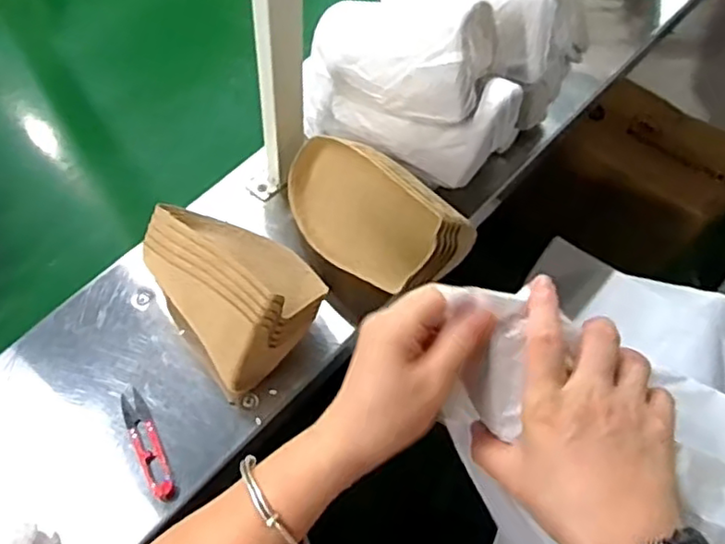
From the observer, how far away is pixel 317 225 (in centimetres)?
64.0

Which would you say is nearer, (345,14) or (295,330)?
(295,330)

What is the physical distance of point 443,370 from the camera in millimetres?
375

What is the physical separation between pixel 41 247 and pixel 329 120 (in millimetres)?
346

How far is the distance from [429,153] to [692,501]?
1.175 feet

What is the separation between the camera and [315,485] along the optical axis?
372 millimetres

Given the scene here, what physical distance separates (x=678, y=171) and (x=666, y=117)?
0.143 meters

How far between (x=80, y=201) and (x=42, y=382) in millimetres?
232

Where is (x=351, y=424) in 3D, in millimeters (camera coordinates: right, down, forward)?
(-9, 88, 370)

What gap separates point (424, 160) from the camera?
0.628 meters

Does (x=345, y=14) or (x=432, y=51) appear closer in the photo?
(x=432, y=51)

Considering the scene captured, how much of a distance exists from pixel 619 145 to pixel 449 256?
81.7cm

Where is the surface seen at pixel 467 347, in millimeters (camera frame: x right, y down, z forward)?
(58, 44, 387)

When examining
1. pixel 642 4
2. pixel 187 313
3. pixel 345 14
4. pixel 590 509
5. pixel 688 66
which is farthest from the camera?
pixel 688 66

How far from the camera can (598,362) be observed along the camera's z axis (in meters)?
0.388

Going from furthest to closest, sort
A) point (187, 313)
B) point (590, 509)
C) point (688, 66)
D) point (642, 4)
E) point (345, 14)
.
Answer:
point (688, 66) → point (642, 4) → point (345, 14) → point (187, 313) → point (590, 509)

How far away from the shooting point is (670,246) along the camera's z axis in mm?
1349

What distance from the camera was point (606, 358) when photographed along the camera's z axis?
0.390 m

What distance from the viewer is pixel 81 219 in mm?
679

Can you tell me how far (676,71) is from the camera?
4.491 feet

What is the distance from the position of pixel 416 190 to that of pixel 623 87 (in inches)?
30.12

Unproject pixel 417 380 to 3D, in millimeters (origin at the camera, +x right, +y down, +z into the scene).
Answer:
(28, 62, 368)

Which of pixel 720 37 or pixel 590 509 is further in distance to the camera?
pixel 720 37
